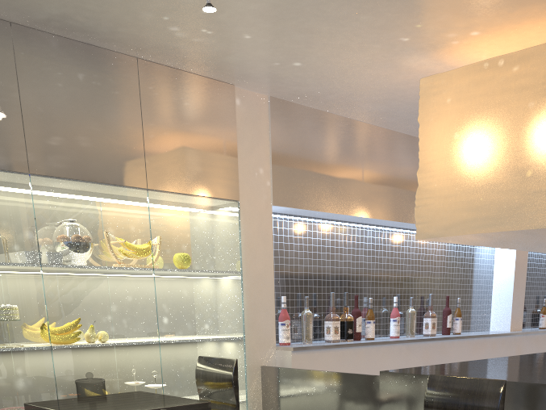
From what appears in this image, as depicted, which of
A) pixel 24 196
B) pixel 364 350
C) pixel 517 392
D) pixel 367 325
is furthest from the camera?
pixel 367 325

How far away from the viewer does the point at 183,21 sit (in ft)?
6.53

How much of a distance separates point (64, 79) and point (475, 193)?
3.67 feet

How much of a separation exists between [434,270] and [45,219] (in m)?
1.98

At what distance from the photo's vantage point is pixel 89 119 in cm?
211

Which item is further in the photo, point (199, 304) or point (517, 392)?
point (199, 304)

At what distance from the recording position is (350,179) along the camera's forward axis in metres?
2.82

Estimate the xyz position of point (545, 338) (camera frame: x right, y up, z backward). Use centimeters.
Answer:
(152, -66, -371)

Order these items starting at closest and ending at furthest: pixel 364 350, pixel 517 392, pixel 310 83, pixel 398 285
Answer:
1. pixel 517 392
2. pixel 310 83
3. pixel 364 350
4. pixel 398 285

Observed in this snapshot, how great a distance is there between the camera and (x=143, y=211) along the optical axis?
7.14 feet

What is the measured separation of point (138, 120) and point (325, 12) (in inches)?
24.4

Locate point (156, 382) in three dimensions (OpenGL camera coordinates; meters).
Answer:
(-0.38, -0.52, -2.11)

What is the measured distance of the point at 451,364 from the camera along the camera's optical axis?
7.25ft

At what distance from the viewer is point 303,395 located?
7.36 ft

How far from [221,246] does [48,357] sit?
698 mm

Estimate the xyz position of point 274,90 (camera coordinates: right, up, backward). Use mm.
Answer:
(11, 332, -2525)

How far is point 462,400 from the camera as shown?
1382 millimetres

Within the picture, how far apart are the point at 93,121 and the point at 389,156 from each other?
1.29 m

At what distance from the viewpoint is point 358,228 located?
302 centimetres

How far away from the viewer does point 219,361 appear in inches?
81.0

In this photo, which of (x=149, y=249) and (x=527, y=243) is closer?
(x=149, y=249)

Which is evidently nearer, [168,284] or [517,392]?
[517,392]

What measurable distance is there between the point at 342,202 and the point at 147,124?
2.78 ft
